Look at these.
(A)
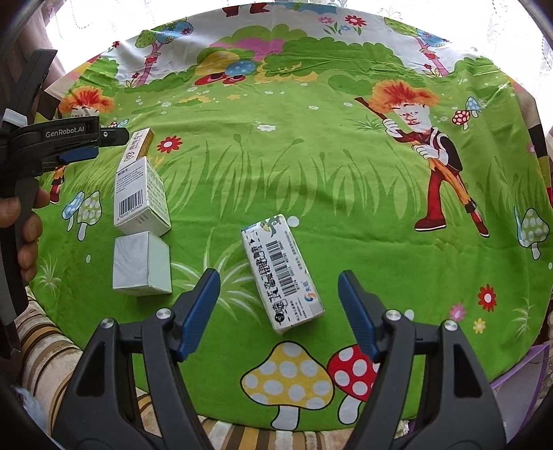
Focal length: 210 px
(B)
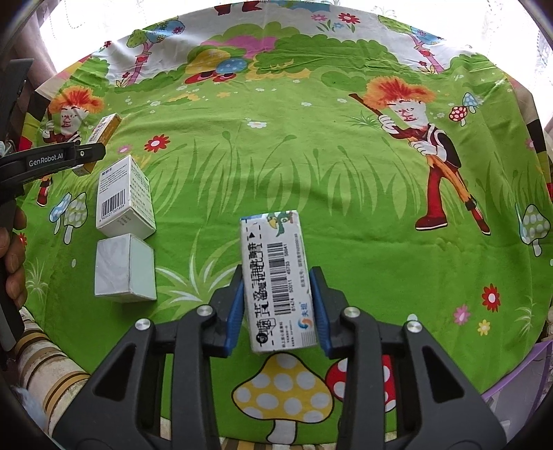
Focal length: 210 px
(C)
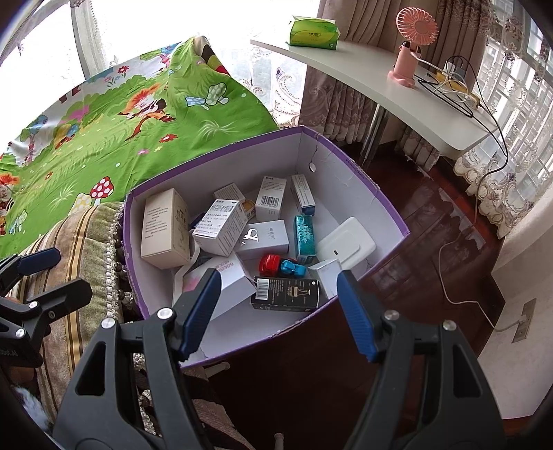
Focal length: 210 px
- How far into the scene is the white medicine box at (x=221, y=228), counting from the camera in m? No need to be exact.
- About 0.25 m.
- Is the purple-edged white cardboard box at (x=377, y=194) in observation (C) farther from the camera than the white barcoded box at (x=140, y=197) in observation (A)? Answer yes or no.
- Yes.
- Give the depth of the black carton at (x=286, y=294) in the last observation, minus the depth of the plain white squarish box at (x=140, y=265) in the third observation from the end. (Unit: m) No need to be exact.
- 0.13 m.
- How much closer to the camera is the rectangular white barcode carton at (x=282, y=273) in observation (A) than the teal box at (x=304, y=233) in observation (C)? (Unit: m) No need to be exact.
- 0.18 m.
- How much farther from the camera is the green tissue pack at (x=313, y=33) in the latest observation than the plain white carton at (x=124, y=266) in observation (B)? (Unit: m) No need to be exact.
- 0.29 m.
